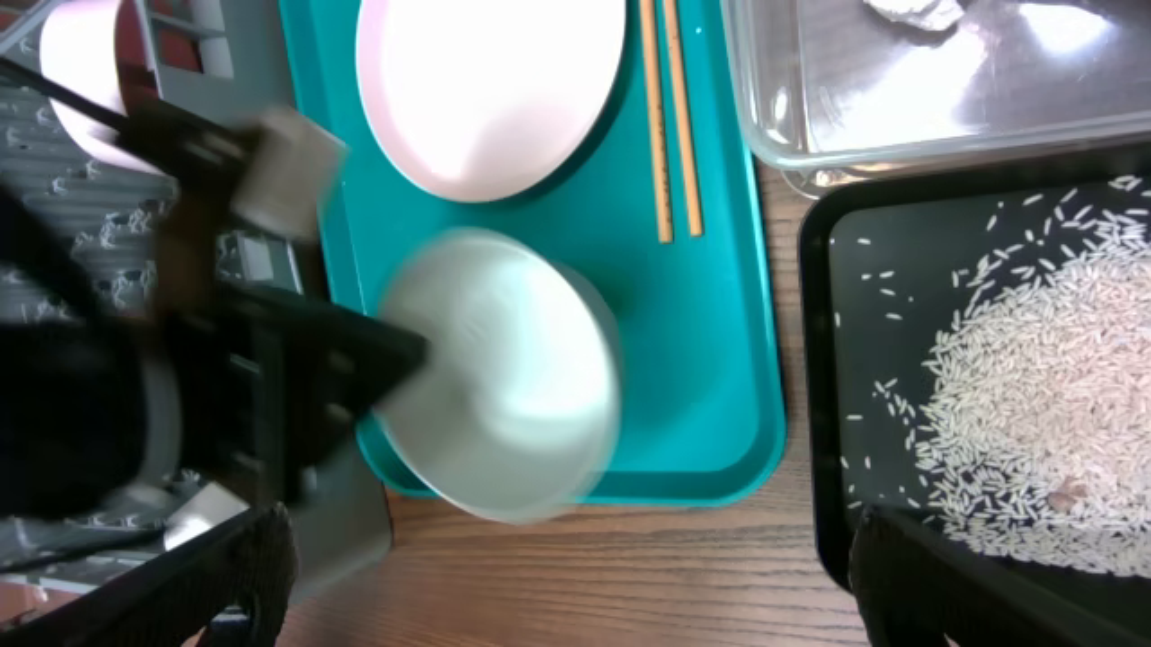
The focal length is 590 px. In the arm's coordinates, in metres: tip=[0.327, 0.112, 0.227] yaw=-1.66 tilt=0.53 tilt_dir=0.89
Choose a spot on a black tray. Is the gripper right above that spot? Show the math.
Black tray: at (928, 239)
Spot straight below the gripper: (764, 335)
Offset right in the image ≈ 0.069 m
Offset up in the image ≈ 0.048 m
Image right, in the arm's axes = (cos(yaw), sin(yaw)) = (cos(-1.66), sin(-1.66)) = (-0.089, -0.996)
Image up, in the arm's axes = (-sin(yaw), cos(yaw)) = (0.996, -0.089)
Move = offset right · image right + offset up · image up = 0.069 · (-0.089, -0.996) + 0.048 · (0.996, -0.089) = (0.042, -0.073) m
Goal = tip + move = (0.327, 0.112) + (0.042, -0.073) = (0.369, 0.039) m
Length of the move = √(0.042² + (-0.073)²) = 0.084 m
Lined up (within 0.02 m)? 0.084 ≥ 0.02, so no
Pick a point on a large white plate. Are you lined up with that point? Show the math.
Large white plate: at (486, 72)
Spot straight below the gripper: (764, 335)
Offset right in the image ≈ -0.171 m
Offset up in the image ≈ 0.147 m
Image right, in the arm's axes = (cos(yaw), sin(yaw)) = (cos(-1.66), sin(-1.66)) = (-0.089, -0.996)
Image up, in the arm's axes = (-sin(yaw), cos(yaw)) = (0.996, -0.089)
Move = offset right · image right + offset up · image up = -0.171 · (-0.089, -0.996) + 0.147 · (0.996, -0.089) = (0.162, 0.157) m
Goal = tip + move = (0.327, 0.112) + (0.162, 0.157) = (0.489, 0.269) m
Length of the move = √(0.162² + 0.157²) = 0.226 m
Lined up (within 0.02 m)? 0.226 ≥ 0.02, so no
